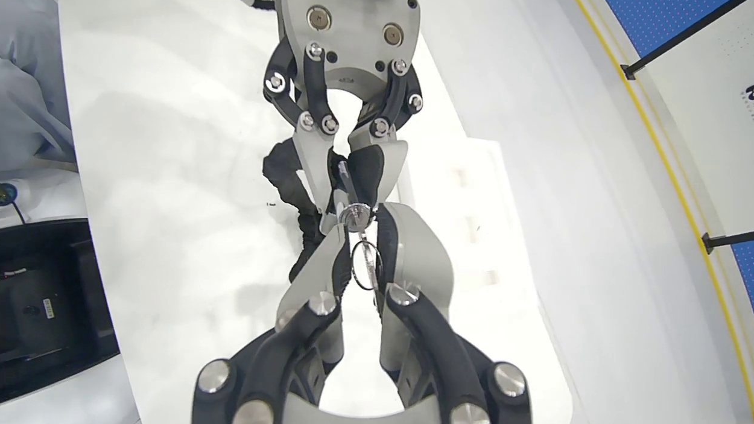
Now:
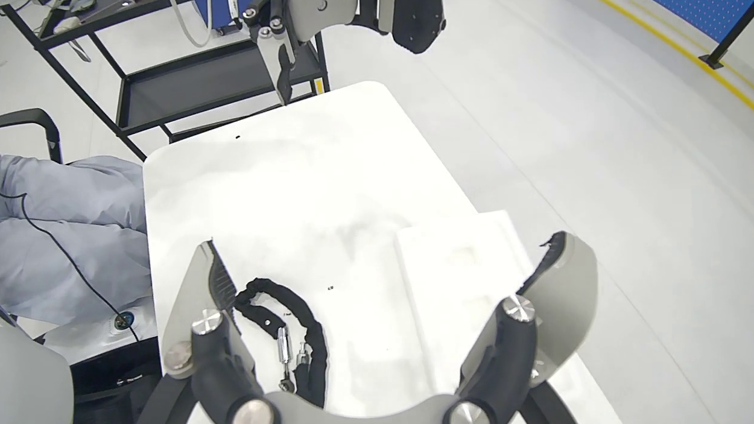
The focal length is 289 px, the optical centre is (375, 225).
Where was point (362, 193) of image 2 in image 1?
hidden
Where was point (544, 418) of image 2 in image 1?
on the gripper
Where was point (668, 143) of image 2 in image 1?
[577, 129]
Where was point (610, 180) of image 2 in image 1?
[529, 148]
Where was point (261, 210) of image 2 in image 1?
[236, 75]
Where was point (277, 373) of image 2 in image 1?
[258, 265]
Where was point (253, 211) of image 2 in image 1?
[224, 72]
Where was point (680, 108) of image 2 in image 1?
[593, 103]
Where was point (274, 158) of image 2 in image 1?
[253, 13]
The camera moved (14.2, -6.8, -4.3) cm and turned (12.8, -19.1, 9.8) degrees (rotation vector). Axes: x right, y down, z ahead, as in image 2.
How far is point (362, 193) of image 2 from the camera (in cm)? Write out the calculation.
In image 1: hidden, so can't triangulate
Estimated depth: about 57.3 cm
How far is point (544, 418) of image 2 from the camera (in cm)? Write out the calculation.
In image 1: it moves with the camera, so can't triangulate
Estimated depth: about 7.4 cm
